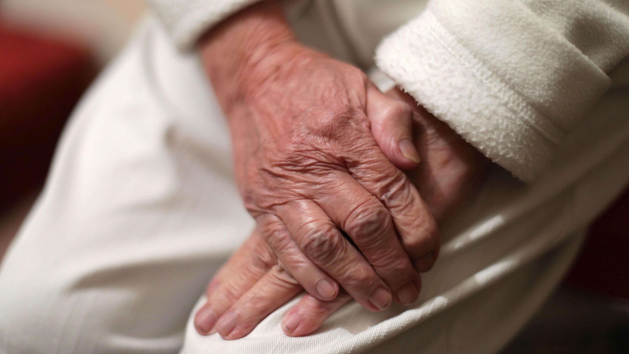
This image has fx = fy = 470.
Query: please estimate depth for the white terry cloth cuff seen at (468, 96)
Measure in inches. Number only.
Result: 11.8
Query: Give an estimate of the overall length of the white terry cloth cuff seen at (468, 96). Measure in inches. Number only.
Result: 5.1
